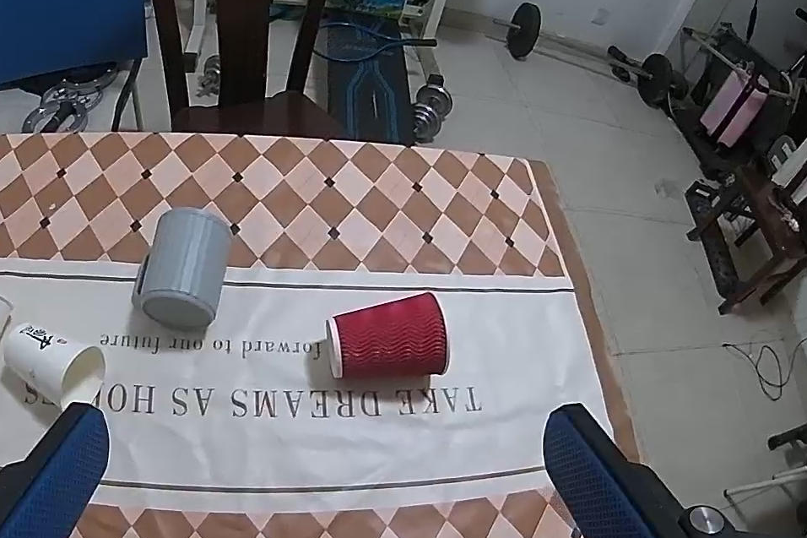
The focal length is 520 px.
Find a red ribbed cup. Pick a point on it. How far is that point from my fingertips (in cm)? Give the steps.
Where the fingertips would meet: pixel (331, 401), depth ≈ 12.9 cm
Red ribbed cup: pixel (398, 339), depth ≈ 48.7 cm
Ahead = object depth - fingertip depth = 48.7 - 12.9 = 35.8 cm
Right of the fingertips ≈ 6.6 cm
Down from the fingertips ≈ 4.0 cm
Total distance = √(ahead² + right² + down²) = √(35.8² + 6.6² + 4.0²) = 36.6 cm
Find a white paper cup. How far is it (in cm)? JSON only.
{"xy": [65, 369], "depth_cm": 41.3}
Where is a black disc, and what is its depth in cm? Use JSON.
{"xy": [524, 29], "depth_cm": 226.9}
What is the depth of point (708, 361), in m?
1.496
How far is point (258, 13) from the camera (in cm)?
106.9
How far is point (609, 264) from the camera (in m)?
1.672
